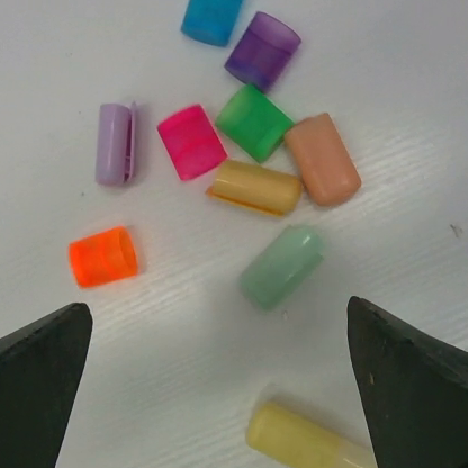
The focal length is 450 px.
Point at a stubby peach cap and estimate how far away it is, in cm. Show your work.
Position in the image: (332, 180)
Opposite edges: (302, 120), (343, 202)
Span in the image = sqrt((343 - 302)^2 + (202 - 120)^2) = 92 px
Actual span: about 4.2 cm
Depth = focal length * actual span / span in the image = 450 * 4.2 / 92 = 20.5 cm
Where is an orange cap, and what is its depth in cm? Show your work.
Position in the image: (101, 257)
Opposite edges: (70, 266), (134, 249)
Span in the image = sqrt((134 - 70)^2 + (266 - 249)^2) = 66 px
Actual span: about 3.3 cm
Depth = focal length * actual span / span in the image = 450 * 3.3 / 66 = 22.5 cm
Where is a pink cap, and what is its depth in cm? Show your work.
Position in the image: (194, 146)
Opposite edges: (176, 112), (206, 172)
Span in the image = sqrt((206 - 176)^2 + (172 - 112)^2) = 67 px
Actual span: about 3.2 cm
Depth = focal length * actual span / span in the image = 450 * 3.2 / 67 = 21.5 cm
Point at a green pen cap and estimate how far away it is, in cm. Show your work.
Position in the image: (249, 118)
Opposite edges: (229, 101), (279, 144)
Span in the image = sqrt((279 - 229)^2 + (144 - 101)^2) = 66 px
Actual span: about 3.1 cm
Depth = focal length * actual span / span in the image = 450 * 3.1 / 66 = 21.1 cm
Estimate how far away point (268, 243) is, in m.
0.224
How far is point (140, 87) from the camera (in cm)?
23.6
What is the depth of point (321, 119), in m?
0.203
